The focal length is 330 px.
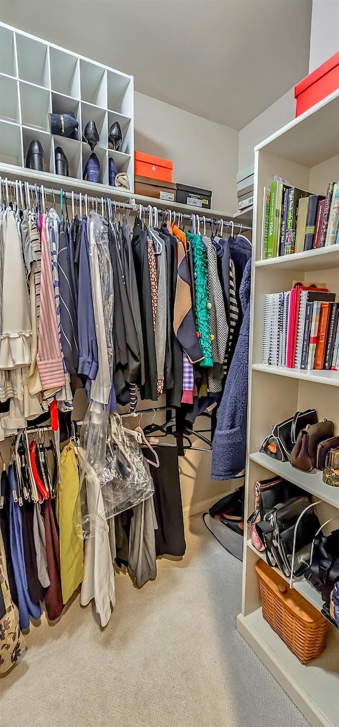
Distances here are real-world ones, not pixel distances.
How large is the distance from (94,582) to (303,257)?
1.62 m

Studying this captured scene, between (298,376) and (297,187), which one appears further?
(297,187)

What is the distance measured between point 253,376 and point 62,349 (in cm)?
78

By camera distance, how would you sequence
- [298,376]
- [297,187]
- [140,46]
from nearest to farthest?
1. [298,376]
2. [297,187]
3. [140,46]

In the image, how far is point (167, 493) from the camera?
1.79 metres

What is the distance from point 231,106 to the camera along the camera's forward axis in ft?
6.46

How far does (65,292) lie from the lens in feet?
4.31

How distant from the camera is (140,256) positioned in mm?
1462

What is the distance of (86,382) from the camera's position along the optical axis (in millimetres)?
1409

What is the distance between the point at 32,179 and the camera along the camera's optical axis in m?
1.38

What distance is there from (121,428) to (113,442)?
0.08m

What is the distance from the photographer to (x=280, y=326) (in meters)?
1.23

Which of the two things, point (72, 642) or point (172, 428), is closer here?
point (72, 642)

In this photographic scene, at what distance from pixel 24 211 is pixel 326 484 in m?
1.50

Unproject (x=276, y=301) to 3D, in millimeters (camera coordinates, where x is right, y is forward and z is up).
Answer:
(406, 1236, 234)

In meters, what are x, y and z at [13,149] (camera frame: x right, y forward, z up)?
(-0.71, 1.49, 0.98)

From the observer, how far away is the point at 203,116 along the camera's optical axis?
2080 mm

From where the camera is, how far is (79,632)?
1.46 metres

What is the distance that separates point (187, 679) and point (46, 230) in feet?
6.02

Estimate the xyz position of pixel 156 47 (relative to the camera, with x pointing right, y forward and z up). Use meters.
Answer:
(-0.06, 1.57, 1.52)

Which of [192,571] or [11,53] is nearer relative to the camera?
[11,53]

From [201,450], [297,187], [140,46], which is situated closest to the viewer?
[297,187]

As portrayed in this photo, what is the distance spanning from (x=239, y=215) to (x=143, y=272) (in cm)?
83
